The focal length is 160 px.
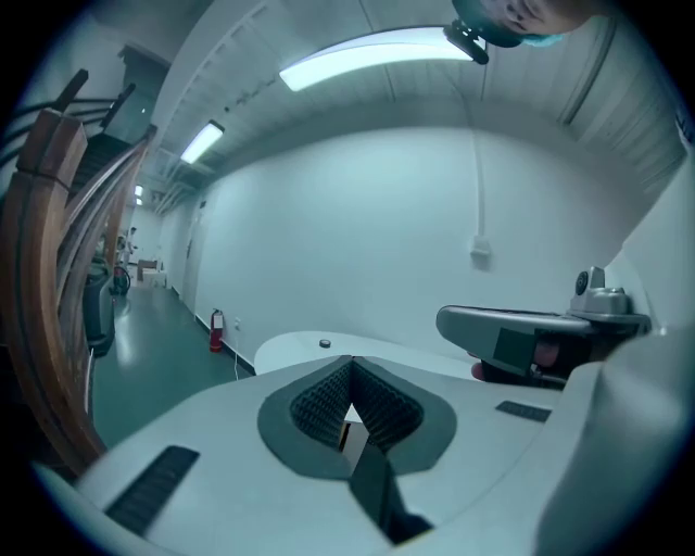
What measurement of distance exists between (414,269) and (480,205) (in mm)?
518

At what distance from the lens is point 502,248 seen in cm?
65.3

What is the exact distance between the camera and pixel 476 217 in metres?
0.712

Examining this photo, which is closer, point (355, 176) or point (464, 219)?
point (464, 219)

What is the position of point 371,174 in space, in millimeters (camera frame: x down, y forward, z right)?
(-668, 953, 140)

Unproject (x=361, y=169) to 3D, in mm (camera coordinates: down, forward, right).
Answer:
(-723, 984, 73)

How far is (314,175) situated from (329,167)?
13.5 cm

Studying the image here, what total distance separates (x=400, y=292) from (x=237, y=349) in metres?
1.566

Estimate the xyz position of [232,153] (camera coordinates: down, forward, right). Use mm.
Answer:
(-1863, 1796, -1759)

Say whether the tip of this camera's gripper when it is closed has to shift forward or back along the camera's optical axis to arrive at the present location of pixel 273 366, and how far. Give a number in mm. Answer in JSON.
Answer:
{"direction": "forward", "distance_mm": 317}

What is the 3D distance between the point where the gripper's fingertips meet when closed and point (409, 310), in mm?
775

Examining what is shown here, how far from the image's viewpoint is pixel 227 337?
141.0 cm

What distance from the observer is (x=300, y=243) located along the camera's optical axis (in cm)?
111.8

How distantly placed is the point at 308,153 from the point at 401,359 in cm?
161.9

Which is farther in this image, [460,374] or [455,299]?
[455,299]

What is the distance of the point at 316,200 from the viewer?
3.603 ft

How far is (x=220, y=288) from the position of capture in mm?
1509

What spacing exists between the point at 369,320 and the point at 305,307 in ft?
1.437

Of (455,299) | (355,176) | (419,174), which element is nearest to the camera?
(455,299)

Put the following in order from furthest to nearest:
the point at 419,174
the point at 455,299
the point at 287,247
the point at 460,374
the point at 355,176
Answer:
1. the point at 287,247
2. the point at 355,176
3. the point at 419,174
4. the point at 455,299
5. the point at 460,374

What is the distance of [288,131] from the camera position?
1.350 metres

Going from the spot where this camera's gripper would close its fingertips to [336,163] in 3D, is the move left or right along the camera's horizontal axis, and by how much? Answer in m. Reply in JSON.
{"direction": "left", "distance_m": 0.112}

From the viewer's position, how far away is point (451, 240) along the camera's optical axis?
0.759 metres

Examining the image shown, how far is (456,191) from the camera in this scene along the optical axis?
75.5 centimetres

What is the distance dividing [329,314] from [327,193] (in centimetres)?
81.9

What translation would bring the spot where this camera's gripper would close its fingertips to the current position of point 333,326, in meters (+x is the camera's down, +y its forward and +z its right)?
(0.243, 0.854, -0.106)

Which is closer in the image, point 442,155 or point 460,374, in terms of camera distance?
point 460,374
